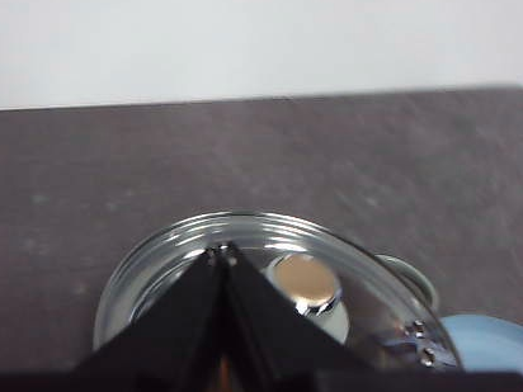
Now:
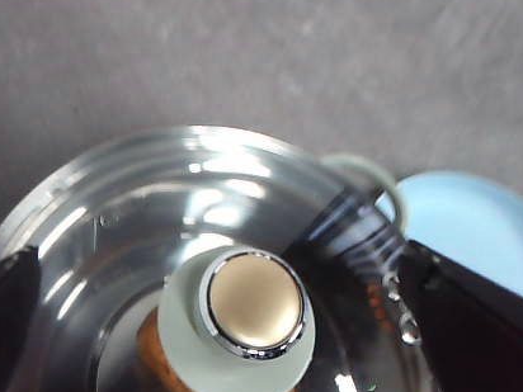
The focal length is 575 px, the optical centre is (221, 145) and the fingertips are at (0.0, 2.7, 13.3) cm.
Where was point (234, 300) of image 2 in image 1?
[289, 277]
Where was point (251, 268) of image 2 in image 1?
[302, 262]
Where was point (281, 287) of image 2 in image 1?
[322, 275]
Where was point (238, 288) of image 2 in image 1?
[293, 271]
